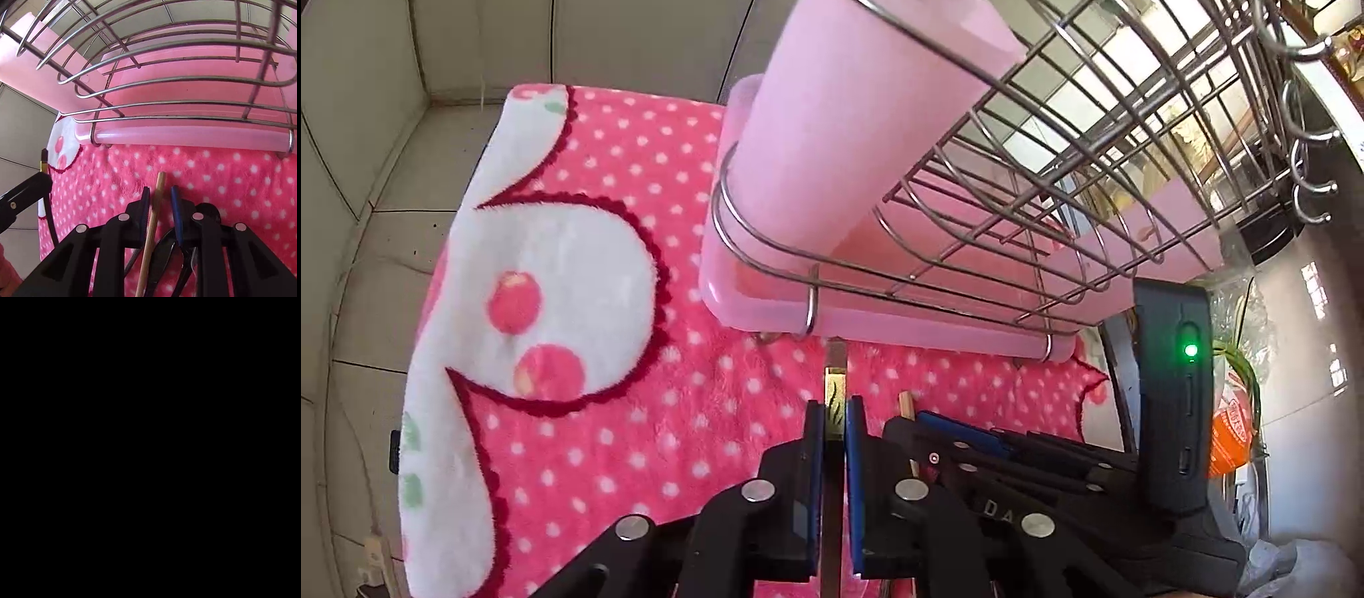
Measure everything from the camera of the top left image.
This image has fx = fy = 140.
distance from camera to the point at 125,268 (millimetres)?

108 millimetres

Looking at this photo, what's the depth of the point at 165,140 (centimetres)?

10.9 centimetres

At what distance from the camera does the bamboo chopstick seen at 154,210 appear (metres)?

0.115 metres

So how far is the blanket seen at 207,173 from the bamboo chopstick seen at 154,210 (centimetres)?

5.7 centimetres

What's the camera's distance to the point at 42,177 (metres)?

0.087 metres

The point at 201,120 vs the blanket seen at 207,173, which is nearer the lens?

The point at 201,120

